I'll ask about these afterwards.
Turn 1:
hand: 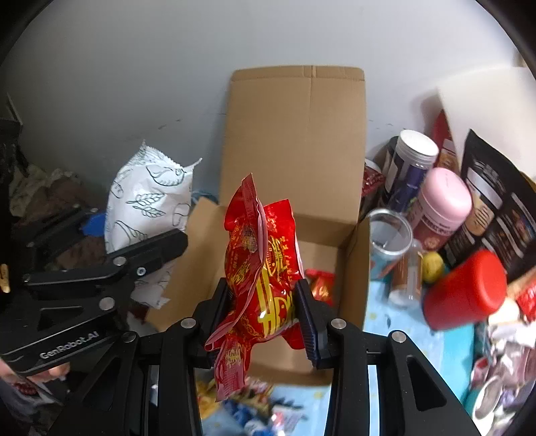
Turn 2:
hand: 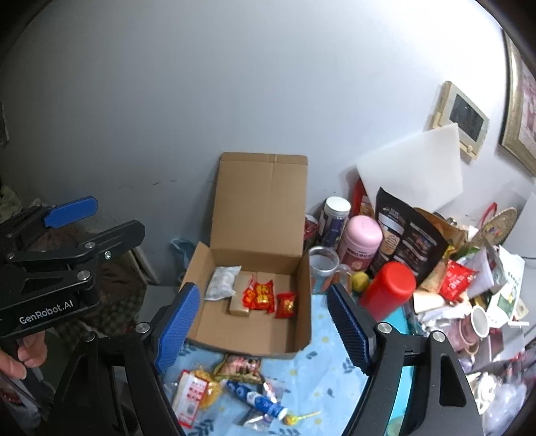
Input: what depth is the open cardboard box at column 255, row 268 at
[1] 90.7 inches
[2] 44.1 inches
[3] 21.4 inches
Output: 3
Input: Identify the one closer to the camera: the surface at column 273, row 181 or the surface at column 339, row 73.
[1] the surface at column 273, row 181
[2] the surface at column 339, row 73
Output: 2
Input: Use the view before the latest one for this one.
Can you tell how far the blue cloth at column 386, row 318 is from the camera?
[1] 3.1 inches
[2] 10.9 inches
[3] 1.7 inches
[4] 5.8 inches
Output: 2
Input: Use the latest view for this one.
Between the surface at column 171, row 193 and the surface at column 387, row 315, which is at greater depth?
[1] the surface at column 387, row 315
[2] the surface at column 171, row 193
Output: 2
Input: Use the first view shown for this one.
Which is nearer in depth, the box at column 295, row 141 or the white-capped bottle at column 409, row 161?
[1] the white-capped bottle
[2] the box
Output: 1
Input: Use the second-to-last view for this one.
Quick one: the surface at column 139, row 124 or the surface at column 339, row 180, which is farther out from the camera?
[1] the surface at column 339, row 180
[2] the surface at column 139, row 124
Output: 2
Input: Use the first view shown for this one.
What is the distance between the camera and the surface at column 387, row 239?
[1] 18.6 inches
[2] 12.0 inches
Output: 2
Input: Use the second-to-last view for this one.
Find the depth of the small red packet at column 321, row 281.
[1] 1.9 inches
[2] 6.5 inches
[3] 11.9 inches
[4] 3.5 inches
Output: 3
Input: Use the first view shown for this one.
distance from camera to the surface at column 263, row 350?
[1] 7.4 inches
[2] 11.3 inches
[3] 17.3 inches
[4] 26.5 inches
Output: 2
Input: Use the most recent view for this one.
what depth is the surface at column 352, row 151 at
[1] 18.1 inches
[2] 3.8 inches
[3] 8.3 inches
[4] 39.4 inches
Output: 1
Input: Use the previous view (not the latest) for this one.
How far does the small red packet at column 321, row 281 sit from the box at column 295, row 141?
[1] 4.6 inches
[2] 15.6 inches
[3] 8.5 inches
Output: 3
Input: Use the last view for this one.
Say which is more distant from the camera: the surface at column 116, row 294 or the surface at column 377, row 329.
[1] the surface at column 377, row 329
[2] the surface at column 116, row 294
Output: 2
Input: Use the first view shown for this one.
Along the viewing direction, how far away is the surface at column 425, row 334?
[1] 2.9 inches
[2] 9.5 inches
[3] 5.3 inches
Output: 2
